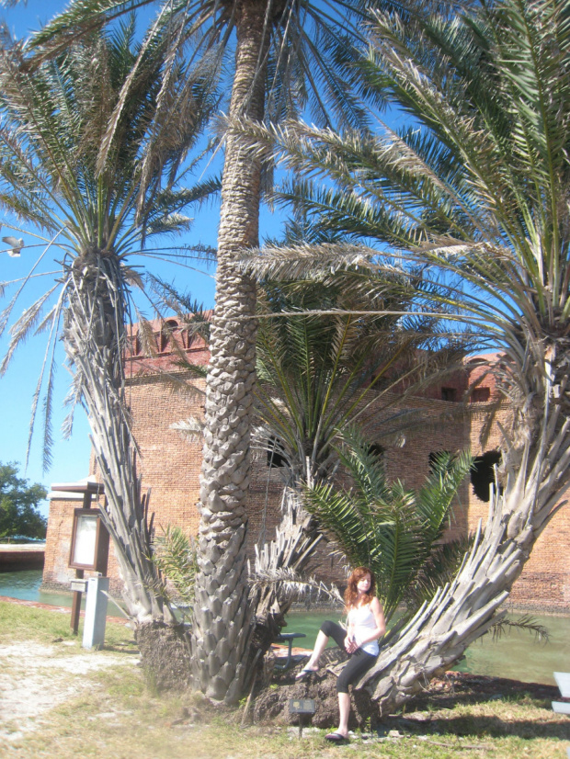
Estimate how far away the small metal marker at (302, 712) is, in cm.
466.4
